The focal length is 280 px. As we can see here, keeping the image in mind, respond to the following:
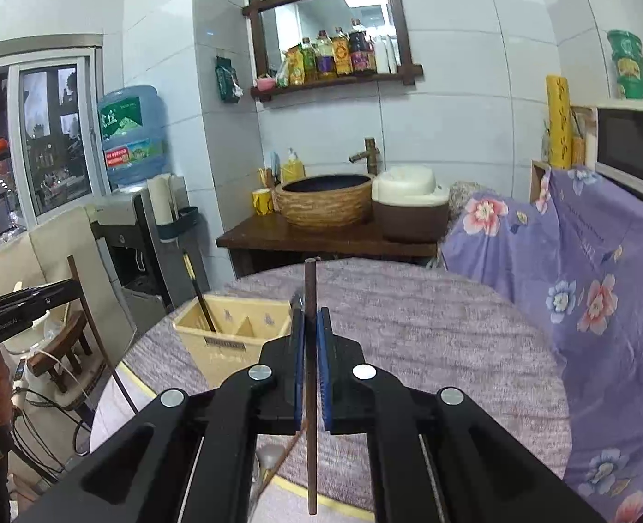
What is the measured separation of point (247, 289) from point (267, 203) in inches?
26.31

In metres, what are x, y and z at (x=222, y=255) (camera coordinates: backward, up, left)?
(-1.150, 0.024, 0.418)

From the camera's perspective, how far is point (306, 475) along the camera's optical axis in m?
0.26

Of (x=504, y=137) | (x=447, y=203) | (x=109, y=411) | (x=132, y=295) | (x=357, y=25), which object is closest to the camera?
(x=109, y=411)

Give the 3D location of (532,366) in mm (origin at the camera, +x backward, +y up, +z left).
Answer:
(-331, -169, -332)

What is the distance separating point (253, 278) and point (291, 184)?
1.767 feet

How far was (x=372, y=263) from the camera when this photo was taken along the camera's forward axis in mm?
712

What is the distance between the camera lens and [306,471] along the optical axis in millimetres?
269

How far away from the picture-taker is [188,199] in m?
1.08

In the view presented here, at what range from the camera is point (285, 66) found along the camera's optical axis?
1.00 meters

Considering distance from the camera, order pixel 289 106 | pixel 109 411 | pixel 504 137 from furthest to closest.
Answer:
pixel 289 106
pixel 504 137
pixel 109 411

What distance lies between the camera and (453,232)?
767 mm

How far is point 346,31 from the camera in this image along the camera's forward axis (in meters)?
0.92

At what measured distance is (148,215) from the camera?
0.88m

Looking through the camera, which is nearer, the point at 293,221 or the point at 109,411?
the point at 109,411

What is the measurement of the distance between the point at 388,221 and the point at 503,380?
21.93 inches

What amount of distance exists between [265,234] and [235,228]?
0.647 feet

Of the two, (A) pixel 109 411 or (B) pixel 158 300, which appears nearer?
(A) pixel 109 411

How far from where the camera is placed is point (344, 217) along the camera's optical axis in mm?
919

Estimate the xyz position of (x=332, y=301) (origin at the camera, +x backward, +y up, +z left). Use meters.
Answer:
(-0.586, -0.084, -0.022)

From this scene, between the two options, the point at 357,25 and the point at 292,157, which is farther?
the point at 292,157

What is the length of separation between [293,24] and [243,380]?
1441 mm

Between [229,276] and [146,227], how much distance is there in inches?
16.77
